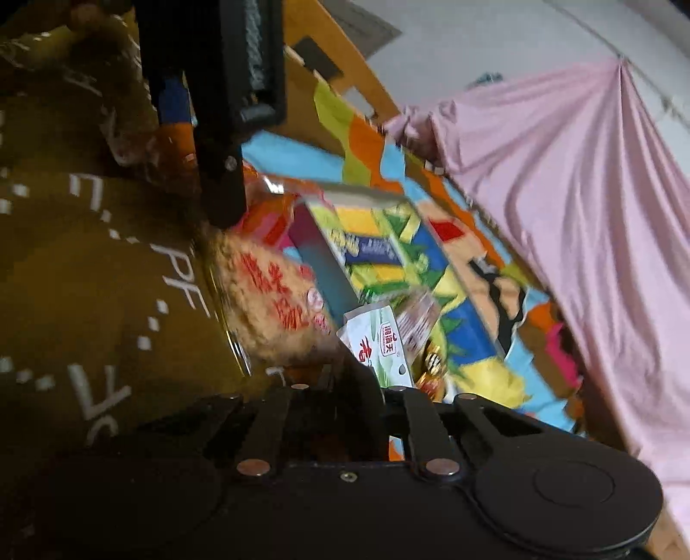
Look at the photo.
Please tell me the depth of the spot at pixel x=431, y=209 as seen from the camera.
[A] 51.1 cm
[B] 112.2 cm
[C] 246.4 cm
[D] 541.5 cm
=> [A] 51.1 cm
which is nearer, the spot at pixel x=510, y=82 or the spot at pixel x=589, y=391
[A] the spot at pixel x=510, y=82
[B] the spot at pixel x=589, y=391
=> [B] the spot at pixel x=589, y=391
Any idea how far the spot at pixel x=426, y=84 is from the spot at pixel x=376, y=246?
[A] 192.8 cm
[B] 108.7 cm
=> [B] 108.7 cm
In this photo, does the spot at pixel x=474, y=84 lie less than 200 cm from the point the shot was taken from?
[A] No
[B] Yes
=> [B] Yes
